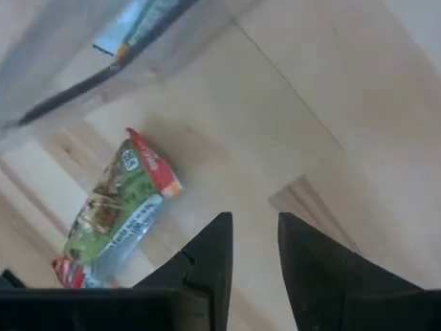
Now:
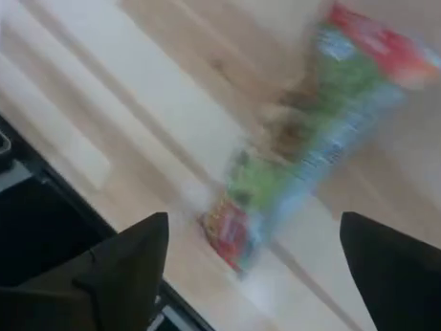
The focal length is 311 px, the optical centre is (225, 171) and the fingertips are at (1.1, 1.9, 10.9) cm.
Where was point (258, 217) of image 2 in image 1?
[88, 266]
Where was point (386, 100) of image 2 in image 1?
[156, 200]
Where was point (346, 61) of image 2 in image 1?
[133, 171]
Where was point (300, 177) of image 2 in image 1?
[115, 240]
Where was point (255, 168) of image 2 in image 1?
[83, 233]
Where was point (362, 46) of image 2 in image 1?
[144, 163]
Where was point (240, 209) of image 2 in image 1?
[73, 261]
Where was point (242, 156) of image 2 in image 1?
[75, 223]
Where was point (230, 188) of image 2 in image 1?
[65, 245]
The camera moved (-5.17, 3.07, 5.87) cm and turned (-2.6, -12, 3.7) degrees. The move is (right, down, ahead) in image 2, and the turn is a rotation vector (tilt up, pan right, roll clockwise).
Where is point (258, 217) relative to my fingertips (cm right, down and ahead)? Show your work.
Same point in image 1: (88, 266)
Lens distortion: small
Corrected for the turn = (88, 266) rotated by (2.6, 12, -3.7) degrees = (167, 251)
Disparity in x = 167 - 258 = -91 px
Pixels from centre = 167 - 225 = -58 px
Depth = (focal length × move right - pixels from centre × move ahead) / disparity = (311 × (-5.17) - (-58) × 5.87) / (-91) = (-1607.87 - (-340.46)) / (-91) = -1267.41 / (-91) = 13.9 cm
Right of the camera = (x - centre x) × depth / focal length = (258 - 225) × 13.9 / 311 = 1.5 cm
Down from the camera = (y - centre y) × depth / focal length = (217 - 171) × 13.9 / 311 = 2.1 cm
Offset = (right, down, depth) - fingertips = (1.5, 2.1, 13.9) - (1.1, 1.9, 10.9) = (0.4, 0.2, 3.0) cm
Would closing now pinch that exact spot? no
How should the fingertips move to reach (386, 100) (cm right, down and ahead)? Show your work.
Same point in image 1: (156, 200)
Lens distortion: small
Corrected for the turn = (156, 200) rotated by (2.6, 12, -3.7) degrees = (224, 187)
Disparity in x = 224 - 386 = -162 px
Pixels from centre = 224 - 225 = -1 px
Depth = (focal length × move right - pixels from centre × move ahead) / disparity = (311 × (-5.17) - (-1) × 5.87) / (-162) = (-1607.87 - (-5.87)) / (-162) = -1602 / (-162) = 9.9 cm
Right of the camera = (x - centre x) × depth / focal length = (386 - 225) × 9.9 / 311 = 5.1 cm
Down from the camera = (y - centre y) × depth / focal length = (100 - 171) × 9.9 / 311 = -2.3 cm
Offset = (right, down, depth) - fingertips = (5.1, -2.3, 9.9) - (1.1, 1.9, 10.9) = (4.0, -4.2, -1.0) cm
Would closing now pinch that exact spot? no
